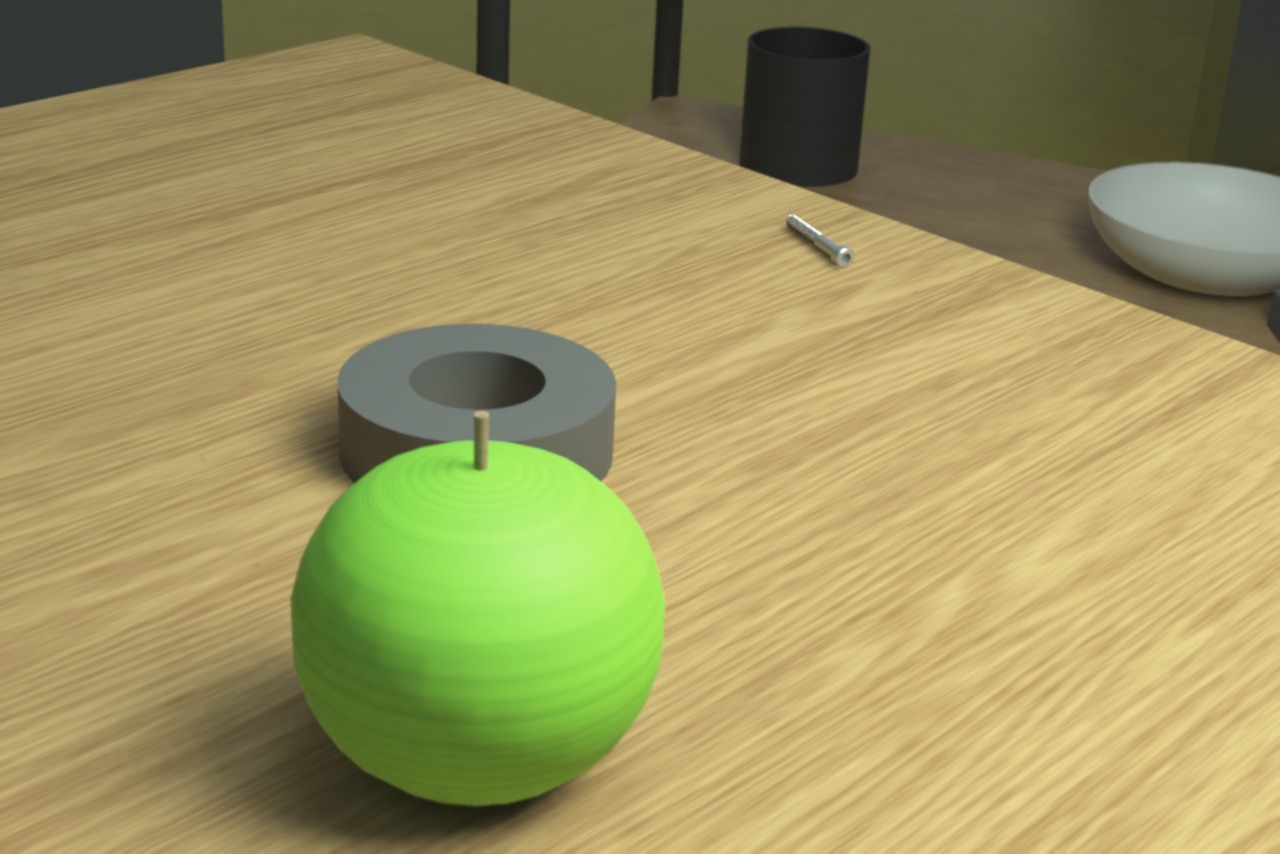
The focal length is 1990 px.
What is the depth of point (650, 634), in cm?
33.9
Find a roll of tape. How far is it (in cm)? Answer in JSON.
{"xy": [475, 381], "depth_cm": 48.3}
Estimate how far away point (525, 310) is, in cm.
55.1
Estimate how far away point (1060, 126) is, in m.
3.548
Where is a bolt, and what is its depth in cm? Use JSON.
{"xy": [822, 242], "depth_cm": 59.7}
